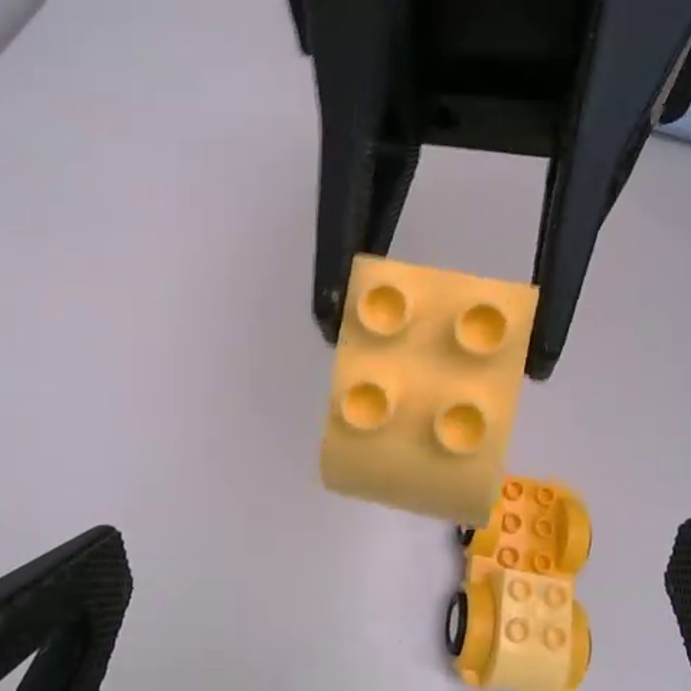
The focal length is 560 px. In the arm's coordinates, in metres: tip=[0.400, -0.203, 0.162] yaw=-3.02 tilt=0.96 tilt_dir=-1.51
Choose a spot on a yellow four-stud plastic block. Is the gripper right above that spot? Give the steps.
Yellow four-stud plastic block: pixel (429, 389)
Where the gripper would land: (366, 621)
Offset right in the picture ≈ 0.003 m
Offset up in the picture ≈ 0.025 m
Picture right, in the arm's axes = (cos(yaw), sin(yaw)) = (cos(-3.02), sin(-3.02)) = (-0.993, -0.121)
Picture up, in the arm's axes = (-sin(yaw), cos(yaw)) = (0.121, -0.993)
Move = offset right * picture right + offset up * picture up = 0.003 * (-0.993, -0.121) + 0.025 * (0.121, -0.993) = (0.000, -0.025) m
Target = tip + move = (0.400, -0.203) + (0.000, -0.025) = (0.400, -0.228) m
Length of the move = sqrt(0.000^2 + (-0.025)^2) = 0.025 m
Lined up (within 0.02 m)? 0.025 >= 0.02, so no
